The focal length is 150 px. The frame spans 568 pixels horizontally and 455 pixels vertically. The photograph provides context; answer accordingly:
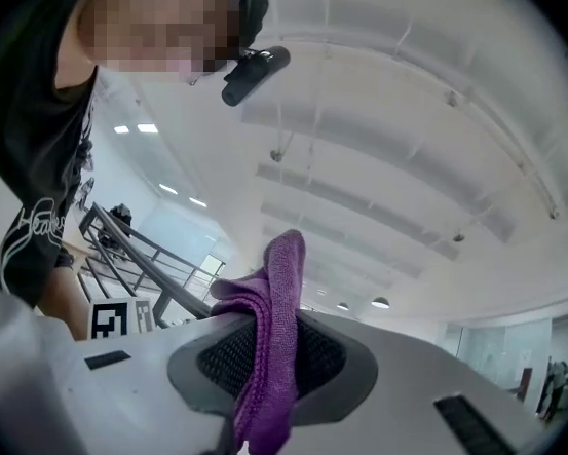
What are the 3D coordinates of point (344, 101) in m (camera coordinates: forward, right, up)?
(1.855, 0.896, 1.843)

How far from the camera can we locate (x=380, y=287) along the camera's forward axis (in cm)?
572.9

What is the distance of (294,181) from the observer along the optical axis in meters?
3.892

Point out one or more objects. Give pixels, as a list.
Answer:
- cloth (271, 305)

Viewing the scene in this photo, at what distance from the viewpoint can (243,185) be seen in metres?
4.070

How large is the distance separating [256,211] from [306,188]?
2.256m

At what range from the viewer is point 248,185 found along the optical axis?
13.946ft

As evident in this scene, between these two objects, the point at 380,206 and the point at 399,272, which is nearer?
the point at 380,206

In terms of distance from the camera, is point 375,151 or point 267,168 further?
point 267,168

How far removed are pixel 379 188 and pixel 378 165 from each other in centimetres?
57.1

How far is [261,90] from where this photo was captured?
2131mm

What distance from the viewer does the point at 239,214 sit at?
458.5cm

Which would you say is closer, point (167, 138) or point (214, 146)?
point (167, 138)

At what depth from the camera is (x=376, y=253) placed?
4677mm

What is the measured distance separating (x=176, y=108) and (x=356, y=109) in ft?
8.331

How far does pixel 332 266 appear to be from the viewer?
6318 mm

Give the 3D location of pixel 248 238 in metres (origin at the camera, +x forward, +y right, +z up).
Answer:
(5.952, -1.405, -0.438)

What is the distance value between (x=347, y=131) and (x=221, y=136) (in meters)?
2.235
